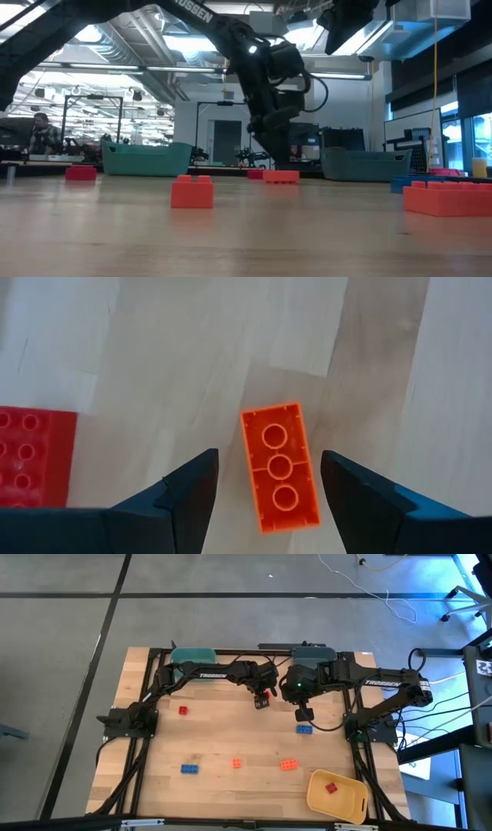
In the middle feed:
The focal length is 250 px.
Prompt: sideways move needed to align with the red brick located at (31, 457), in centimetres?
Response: 13.1 to the left

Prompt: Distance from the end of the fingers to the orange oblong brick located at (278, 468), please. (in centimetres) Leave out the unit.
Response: 1.9

